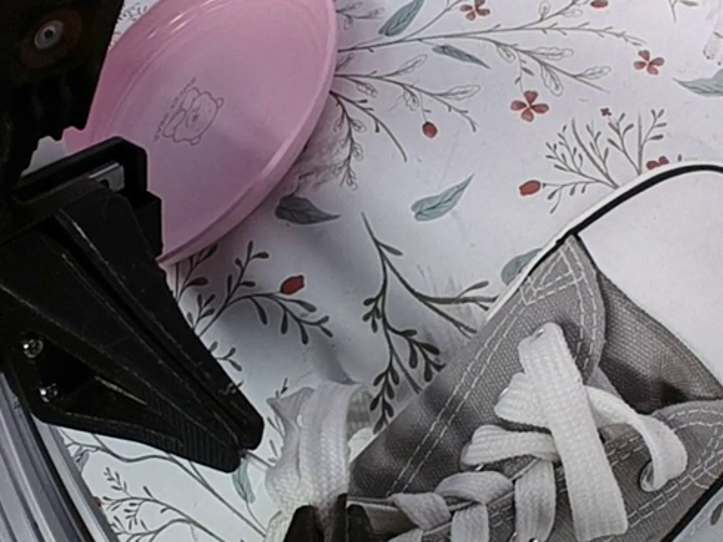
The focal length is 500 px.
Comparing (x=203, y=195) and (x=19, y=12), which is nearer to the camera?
(x=19, y=12)

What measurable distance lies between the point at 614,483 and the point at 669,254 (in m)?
0.057

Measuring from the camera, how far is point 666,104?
0.160m

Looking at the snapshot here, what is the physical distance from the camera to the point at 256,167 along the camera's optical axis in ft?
0.737

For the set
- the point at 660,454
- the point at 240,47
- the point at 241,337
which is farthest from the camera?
the point at 240,47

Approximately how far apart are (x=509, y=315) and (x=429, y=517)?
5.5 centimetres

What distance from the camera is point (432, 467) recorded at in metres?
0.119

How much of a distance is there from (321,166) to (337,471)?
149mm

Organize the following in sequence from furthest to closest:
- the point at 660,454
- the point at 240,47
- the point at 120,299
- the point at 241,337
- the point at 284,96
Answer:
the point at 240,47 > the point at 284,96 > the point at 241,337 > the point at 120,299 > the point at 660,454

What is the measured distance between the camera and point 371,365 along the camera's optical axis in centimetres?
17.9

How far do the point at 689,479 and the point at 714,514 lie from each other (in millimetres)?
44

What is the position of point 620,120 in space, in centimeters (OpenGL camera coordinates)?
(9.7, 5.6, -16.7)

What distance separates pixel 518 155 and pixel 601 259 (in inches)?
2.92

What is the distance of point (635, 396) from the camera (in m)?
0.109

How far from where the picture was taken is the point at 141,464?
20.7 cm

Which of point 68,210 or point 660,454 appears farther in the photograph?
point 68,210

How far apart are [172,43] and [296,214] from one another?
0.169 metres

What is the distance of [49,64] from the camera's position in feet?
0.275

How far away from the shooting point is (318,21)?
22.7 centimetres

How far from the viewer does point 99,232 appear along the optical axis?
4.74 inches

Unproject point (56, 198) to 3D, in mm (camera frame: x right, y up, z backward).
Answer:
(-85, 20, -122)

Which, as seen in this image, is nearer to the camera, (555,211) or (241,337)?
(555,211)

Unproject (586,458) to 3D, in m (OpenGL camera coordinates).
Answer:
(0.046, -0.038, -0.091)
